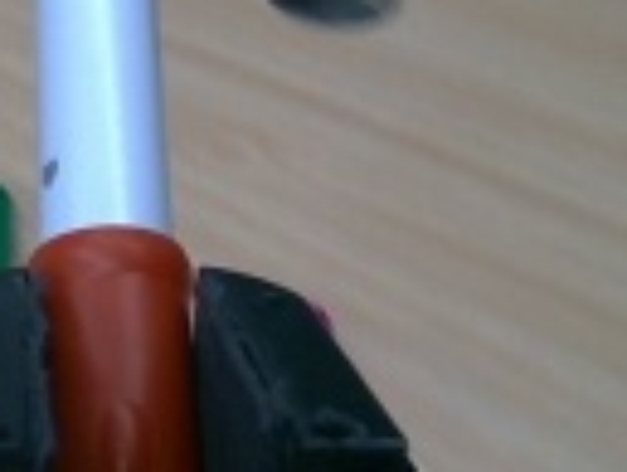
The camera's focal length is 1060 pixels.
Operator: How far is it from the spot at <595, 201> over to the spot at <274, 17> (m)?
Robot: 0.119 metres
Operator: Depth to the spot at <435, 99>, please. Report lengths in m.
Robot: 0.357 metres
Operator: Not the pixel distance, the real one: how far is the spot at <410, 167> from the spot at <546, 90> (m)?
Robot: 0.063 metres
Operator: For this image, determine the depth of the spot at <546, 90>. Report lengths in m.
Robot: 0.368 metres
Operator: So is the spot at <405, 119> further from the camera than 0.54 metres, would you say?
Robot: No
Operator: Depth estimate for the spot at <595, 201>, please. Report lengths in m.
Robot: 0.335 metres
